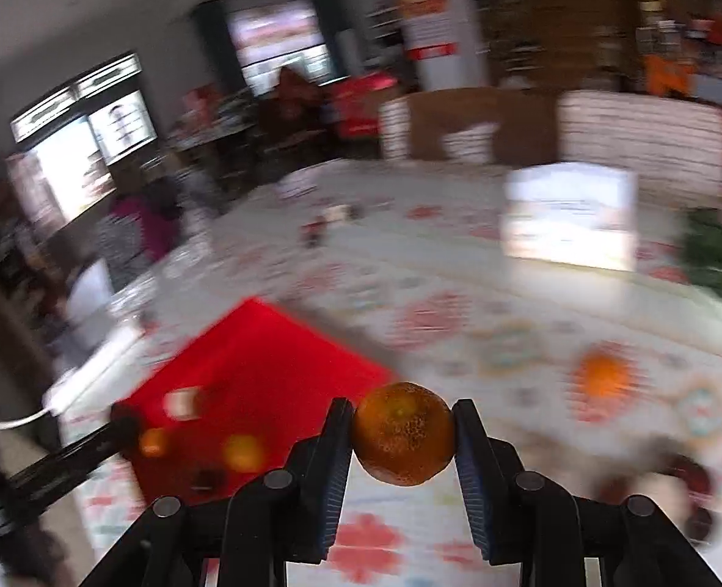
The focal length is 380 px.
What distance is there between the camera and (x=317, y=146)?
11.163 feet

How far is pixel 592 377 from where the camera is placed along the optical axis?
23.2 centimetres

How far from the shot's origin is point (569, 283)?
1.155ft

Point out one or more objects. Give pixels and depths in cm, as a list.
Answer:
- small round orange mandarin (403,433): 9.9 cm
- patterned tabletop (405,556): 19.7 cm

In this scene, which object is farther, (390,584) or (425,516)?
(425,516)

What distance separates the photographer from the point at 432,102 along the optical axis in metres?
0.892

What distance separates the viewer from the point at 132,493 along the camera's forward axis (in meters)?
0.289

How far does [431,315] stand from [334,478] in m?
0.305

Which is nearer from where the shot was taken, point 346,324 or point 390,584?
point 390,584

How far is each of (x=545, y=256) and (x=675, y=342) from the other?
17.6 cm

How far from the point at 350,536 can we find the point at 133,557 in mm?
206

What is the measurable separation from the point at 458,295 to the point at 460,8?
2611mm

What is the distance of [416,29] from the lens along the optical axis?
2.152m

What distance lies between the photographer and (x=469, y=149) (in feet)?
2.862

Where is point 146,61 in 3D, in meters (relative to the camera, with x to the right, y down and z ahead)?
(-3.108, -3.270, 3.901)

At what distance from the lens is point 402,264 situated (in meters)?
0.469

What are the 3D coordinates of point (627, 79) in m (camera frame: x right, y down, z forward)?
(2.139, -1.836, 2.147)

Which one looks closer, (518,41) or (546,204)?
(546,204)
